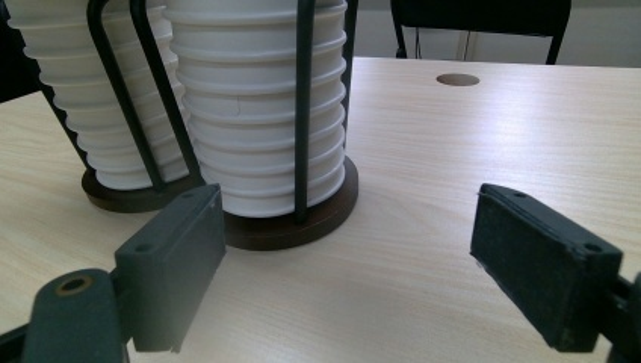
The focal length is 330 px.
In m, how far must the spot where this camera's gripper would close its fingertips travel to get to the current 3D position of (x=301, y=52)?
0.063

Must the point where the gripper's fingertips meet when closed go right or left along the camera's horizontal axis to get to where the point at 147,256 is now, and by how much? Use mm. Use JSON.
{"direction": "left", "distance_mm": 42}

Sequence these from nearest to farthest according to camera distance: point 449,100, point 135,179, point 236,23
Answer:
point 236,23 < point 135,179 < point 449,100

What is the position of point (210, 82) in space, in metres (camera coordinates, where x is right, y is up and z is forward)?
(-0.048, 0.043, 0.144)

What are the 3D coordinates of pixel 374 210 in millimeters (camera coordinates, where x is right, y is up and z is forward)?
(33, -18, 202)

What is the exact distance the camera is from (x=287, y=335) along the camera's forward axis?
13.9 cm

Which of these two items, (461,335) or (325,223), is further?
(325,223)

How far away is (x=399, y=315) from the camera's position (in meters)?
0.143

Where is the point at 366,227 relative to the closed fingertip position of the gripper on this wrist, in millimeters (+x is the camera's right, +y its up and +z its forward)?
(18, -20, 78)

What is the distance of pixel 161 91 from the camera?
0.164 m

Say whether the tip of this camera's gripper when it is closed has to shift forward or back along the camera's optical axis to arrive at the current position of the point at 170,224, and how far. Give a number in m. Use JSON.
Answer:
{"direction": "back", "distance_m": 0.037}

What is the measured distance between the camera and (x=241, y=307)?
0.151 metres

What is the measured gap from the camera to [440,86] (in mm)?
376

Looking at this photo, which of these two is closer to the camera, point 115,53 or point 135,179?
point 115,53

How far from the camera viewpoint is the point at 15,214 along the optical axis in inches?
8.78

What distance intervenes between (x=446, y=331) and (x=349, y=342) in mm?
40

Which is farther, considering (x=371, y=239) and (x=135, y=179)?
(x=135, y=179)

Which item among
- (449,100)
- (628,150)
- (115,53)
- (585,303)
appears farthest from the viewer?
(449,100)

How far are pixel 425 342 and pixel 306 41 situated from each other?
130 mm

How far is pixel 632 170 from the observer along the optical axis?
0.221 meters

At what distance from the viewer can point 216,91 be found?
0.143 meters

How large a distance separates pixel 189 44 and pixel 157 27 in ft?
0.210

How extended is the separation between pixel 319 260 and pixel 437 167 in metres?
0.120

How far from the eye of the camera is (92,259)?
18.3 centimetres

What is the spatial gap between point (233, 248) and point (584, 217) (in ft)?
0.657

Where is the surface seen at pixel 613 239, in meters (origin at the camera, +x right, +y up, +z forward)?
(0.154, -0.031, 0.171)

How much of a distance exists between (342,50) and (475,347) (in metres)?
0.144
